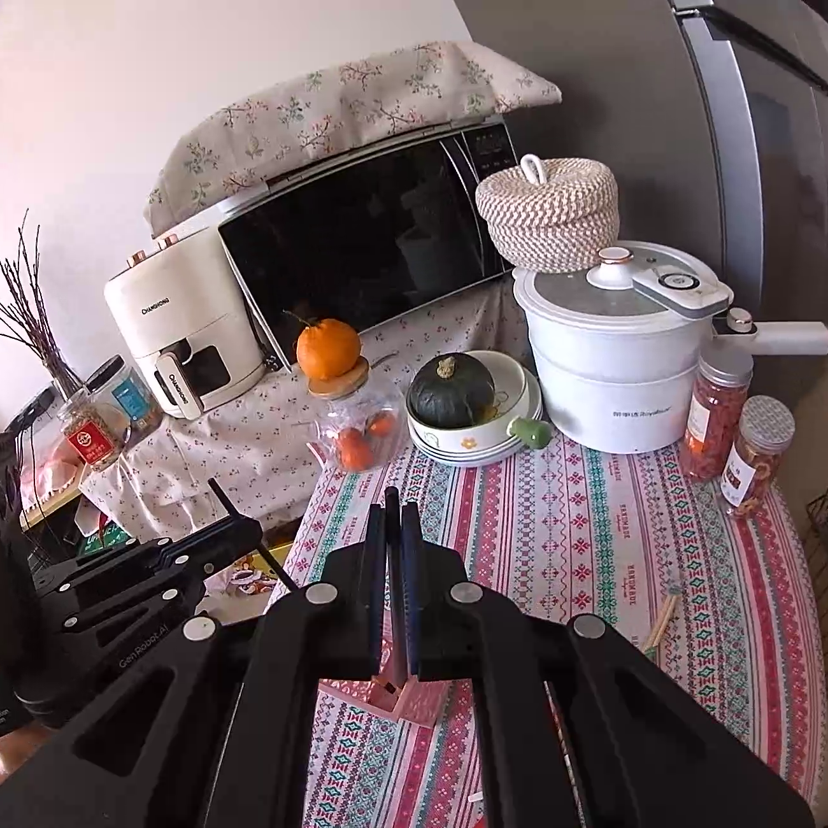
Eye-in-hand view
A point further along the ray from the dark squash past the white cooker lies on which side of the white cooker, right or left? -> right
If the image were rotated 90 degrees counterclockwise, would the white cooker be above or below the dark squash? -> above
